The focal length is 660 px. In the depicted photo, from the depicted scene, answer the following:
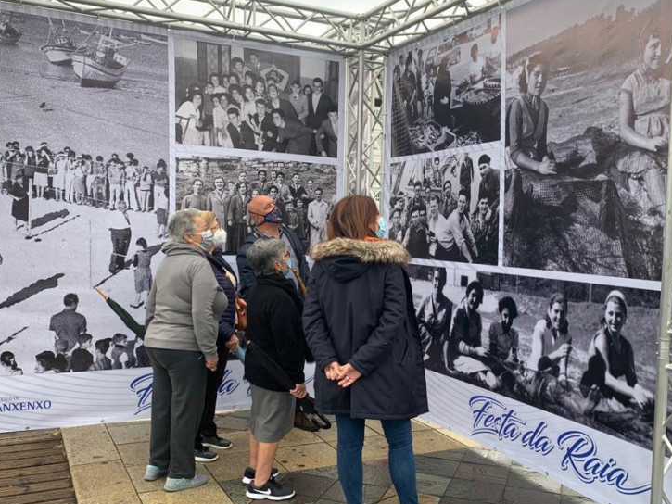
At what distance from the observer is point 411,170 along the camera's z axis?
6131 mm

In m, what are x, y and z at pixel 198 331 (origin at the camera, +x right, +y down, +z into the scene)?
(-0.86, 0.50, 4.14)

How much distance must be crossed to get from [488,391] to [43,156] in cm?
412

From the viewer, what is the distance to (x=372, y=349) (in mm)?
3304

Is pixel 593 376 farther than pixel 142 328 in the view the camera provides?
No

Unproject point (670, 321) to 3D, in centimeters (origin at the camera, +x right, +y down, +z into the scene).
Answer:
(174, 36, 338)

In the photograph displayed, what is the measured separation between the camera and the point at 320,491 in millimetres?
4324

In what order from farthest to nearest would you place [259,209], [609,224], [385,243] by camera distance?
[259,209]
[609,224]
[385,243]

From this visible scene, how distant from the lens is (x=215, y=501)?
415 centimetres

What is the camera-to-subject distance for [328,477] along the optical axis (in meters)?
4.57

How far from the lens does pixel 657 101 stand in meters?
3.76

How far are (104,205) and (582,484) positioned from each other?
14.4 ft

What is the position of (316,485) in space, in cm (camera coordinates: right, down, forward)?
(-13, 159, 444)

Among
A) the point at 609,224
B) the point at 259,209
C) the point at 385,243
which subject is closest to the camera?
the point at 385,243

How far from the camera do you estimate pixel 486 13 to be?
5.19 m

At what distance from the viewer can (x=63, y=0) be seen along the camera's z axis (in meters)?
5.33

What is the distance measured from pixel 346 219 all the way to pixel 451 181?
2282mm

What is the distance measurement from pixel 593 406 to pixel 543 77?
227cm

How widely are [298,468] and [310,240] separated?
8.61ft

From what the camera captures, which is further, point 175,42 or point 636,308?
point 175,42

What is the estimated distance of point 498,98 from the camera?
16.5ft

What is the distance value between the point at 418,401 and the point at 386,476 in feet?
4.67
